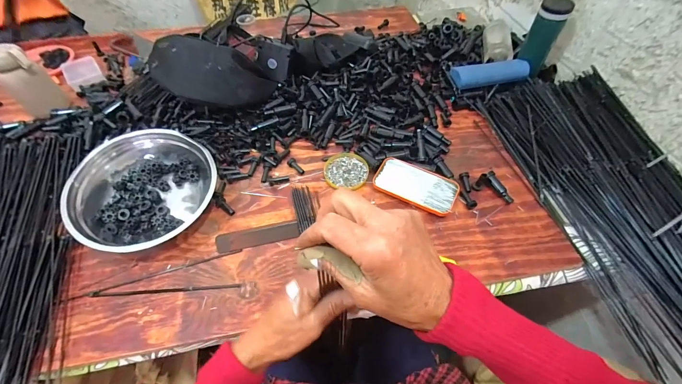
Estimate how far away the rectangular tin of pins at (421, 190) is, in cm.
55.0
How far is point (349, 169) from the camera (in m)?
0.578
